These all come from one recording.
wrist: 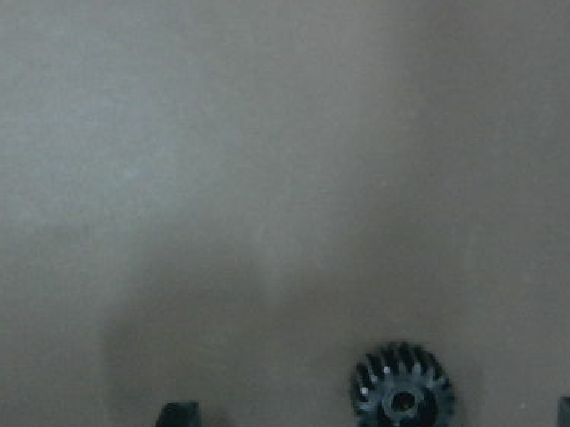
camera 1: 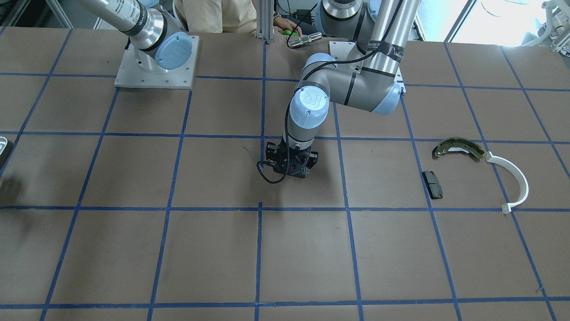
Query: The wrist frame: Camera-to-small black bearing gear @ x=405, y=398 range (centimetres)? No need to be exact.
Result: 16 cm.
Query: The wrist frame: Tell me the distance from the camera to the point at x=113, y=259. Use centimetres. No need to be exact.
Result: 15 cm.
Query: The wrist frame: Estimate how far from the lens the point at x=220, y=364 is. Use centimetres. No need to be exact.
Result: 15 cm.
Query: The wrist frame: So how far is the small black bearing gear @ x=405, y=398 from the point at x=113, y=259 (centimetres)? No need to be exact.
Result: 7 cm.
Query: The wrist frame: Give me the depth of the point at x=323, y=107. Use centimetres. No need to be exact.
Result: 14 cm.
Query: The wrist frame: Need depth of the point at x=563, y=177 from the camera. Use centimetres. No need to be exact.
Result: 15 cm.
